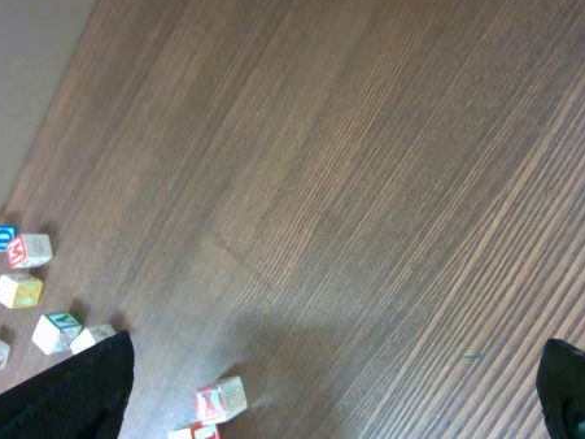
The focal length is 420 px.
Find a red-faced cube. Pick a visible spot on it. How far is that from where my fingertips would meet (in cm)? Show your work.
Where the fingertips would meet: pixel (335, 359), depth ≈ 9.5 cm
Red-faced cube: pixel (212, 401), depth ≈ 35.1 cm
Forward = object depth - fingertip depth = 35.1 - 9.5 = 25.6 cm
Right of the fingertips ≈ -10.4 cm
Down from the fingertips ≈ 13.1 cm
Distance = sqrt(forward^2 + right^2 + down^2) = sqrt(25.6^2 + (-10.4)^2 + 13.1^2) = 30.6 cm
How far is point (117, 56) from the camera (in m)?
0.48
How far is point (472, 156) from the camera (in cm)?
32.0
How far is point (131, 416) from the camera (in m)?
0.42
